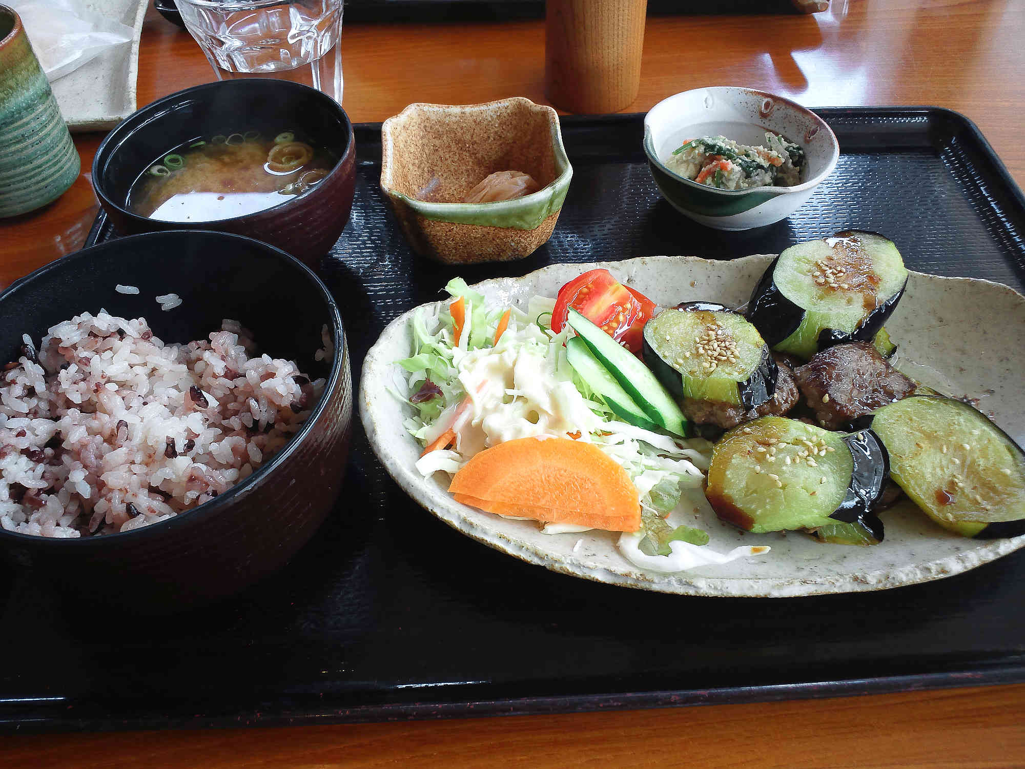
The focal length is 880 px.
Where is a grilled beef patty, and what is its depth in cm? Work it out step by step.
Location: (849, 383)
Edges: (798, 386), (913, 381)
Apparent span = sqrt((913 - 798)^2 + (386 - 381)^2) = 115 px
True span ≈ 4.2 cm
Depth = focal length * true span / apparent span = 880 * 4.2 / 115 = 32.1 cm
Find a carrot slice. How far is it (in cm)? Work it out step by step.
Location: (551, 483)
Edges: (459, 470), (637, 497)
Apparent span = sqrt((637 - 459)^2 + (497 - 470)^2) = 180 px
True span ≈ 6.0 cm
Depth = focal length * true span / apparent span = 880 * 6.0 / 180 = 29.3 cm
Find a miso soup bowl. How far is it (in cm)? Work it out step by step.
Location: (236, 115)
Edges: (100, 145), (354, 170)
Apparent span = sqrt((354 - 100)^2 + (170 - 145)^2) = 255 px
True span ≈ 10.8 cm
Depth = focal length * true span / apparent span = 880 * 10.8 / 255 = 37.3 cm
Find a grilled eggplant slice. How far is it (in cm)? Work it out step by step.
Location: (799, 480)
Edges: (709, 467), (881, 492)
Apparent span = sqrt((881 - 709)^2 + (492 - 467)^2) = 174 px
True span ≈ 5.7 cm
Depth = focal length * true span / apparent span = 880 * 5.7 / 174 = 28.8 cm
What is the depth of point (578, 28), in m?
0.448
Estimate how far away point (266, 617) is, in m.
0.280
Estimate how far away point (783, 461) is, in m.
0.294
